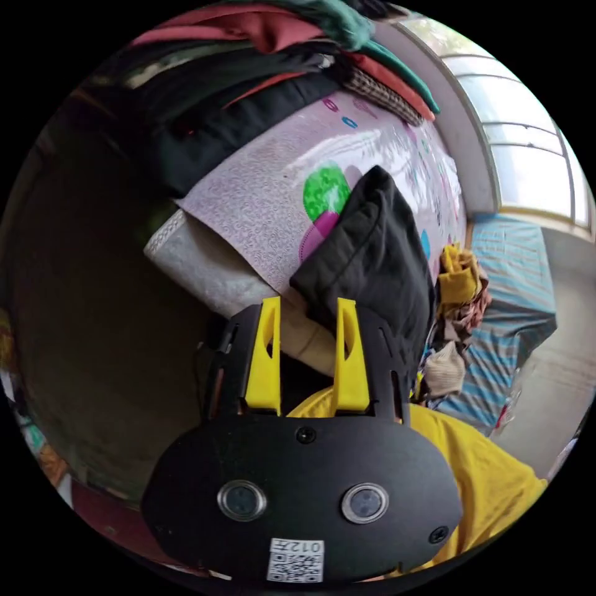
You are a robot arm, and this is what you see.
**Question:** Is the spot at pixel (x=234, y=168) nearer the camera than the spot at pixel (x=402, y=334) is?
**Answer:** Yes

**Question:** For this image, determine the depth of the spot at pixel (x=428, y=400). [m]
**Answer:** Approx. 0.672 m

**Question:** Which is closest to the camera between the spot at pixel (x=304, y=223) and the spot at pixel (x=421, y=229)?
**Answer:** The spot at pixel (x=304, y=223)

